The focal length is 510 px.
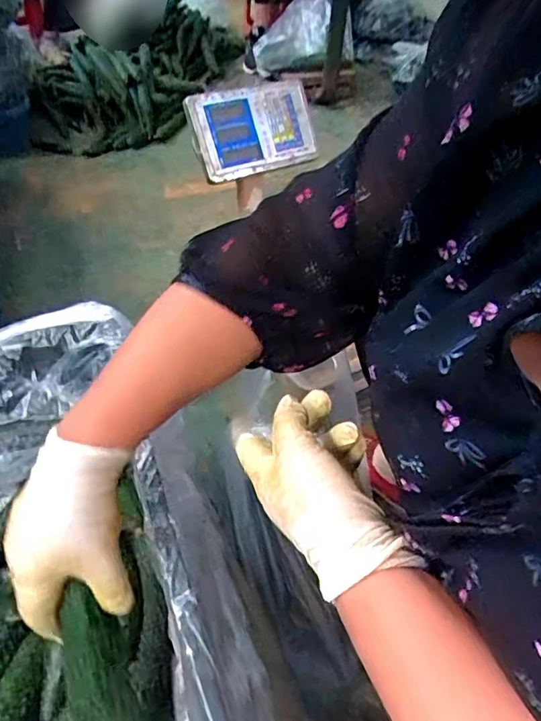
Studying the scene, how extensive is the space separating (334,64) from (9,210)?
4.680 feet

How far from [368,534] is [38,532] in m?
0.215

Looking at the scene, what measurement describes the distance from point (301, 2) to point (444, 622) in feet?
8.515

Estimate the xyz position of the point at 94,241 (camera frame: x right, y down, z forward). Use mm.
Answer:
(-500, -340, 1451)

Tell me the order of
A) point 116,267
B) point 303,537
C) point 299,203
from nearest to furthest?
point 303,537 → point 299,203 → point 116,267

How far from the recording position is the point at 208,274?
36.0cm

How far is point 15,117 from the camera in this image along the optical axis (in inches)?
65.81

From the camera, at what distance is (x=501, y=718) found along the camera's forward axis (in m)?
0.213

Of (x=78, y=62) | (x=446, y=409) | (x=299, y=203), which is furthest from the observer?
(x=78, y=62)

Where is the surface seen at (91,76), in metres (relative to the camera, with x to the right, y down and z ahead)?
(-0.659, -1.048, 1.877)

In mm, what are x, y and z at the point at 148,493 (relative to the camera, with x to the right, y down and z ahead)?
(-99, 108, 412)

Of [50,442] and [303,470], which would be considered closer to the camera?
[303,470]

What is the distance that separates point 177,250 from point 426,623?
1.448 metres

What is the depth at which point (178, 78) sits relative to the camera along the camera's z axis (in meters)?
2.359

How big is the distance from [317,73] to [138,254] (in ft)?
3.699

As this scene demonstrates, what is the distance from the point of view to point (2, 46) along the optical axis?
1.618 m

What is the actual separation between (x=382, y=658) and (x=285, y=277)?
226mm

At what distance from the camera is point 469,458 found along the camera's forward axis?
0.763 ft

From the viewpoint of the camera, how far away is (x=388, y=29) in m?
2.188

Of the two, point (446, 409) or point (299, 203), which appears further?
point (299, 203)

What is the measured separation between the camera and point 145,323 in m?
0.362

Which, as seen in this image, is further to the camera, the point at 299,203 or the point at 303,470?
the point at 299,203

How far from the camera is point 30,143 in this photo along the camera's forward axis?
5.866 feet
